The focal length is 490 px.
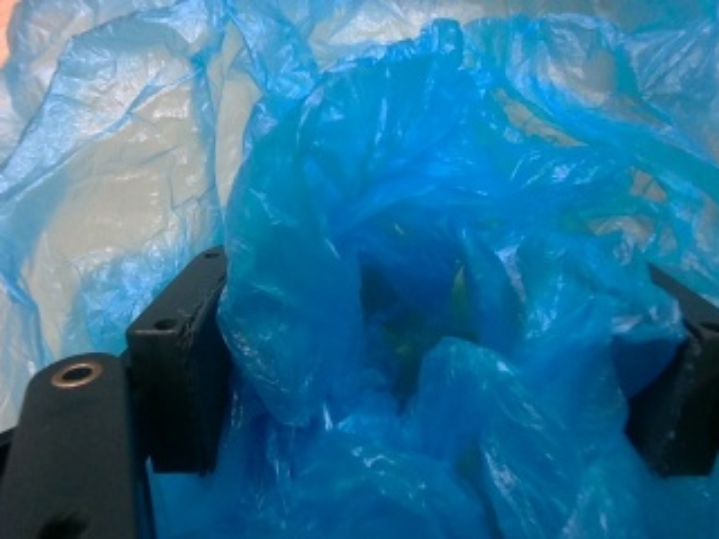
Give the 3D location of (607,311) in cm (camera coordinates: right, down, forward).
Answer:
(3.8, 0.6, 7.4)

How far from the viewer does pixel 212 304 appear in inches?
3.18

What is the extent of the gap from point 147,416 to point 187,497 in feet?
0.056

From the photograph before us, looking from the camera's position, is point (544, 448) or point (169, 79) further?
point (169, 79)

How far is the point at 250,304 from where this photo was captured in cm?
7.8

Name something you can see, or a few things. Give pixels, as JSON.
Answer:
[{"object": "blue bag", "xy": [392, 337]}]

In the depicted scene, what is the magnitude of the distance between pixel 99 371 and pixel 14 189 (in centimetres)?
8.1

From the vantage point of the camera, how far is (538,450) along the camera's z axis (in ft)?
0.224

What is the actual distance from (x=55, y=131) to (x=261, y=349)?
0.101 metres

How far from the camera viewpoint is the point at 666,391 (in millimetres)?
74

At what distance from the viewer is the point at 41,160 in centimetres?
12.8

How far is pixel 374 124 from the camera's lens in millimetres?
87

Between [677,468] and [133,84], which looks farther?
[133,84]

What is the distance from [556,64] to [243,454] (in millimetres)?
127

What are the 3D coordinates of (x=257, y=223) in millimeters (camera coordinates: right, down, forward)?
(-16, -7, 78)

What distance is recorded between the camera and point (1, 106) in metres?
0.148

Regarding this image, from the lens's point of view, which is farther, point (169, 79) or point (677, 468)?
point (169, 79)

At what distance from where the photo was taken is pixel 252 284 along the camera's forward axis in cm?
7.8
